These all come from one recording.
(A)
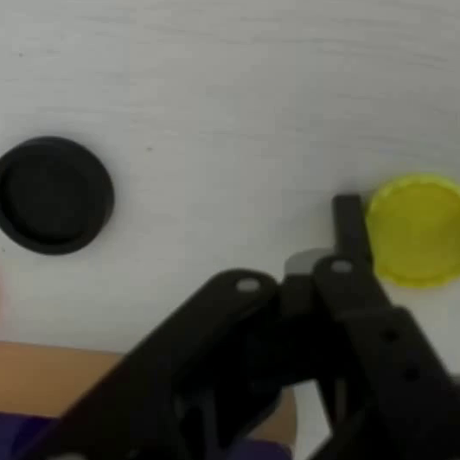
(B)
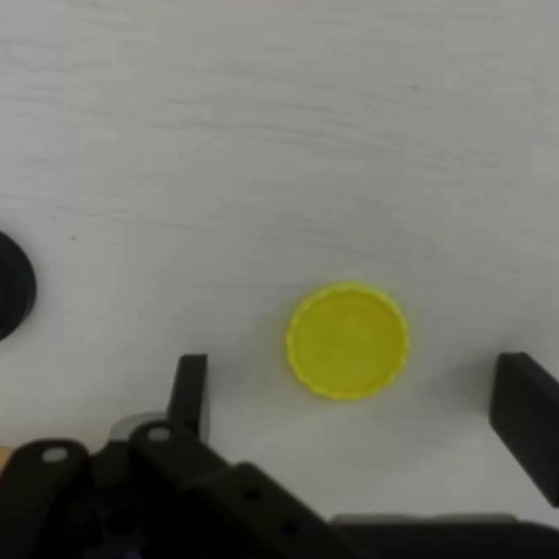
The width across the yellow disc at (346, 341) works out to 32 mm.
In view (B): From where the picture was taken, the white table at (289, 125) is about 148 mm away.
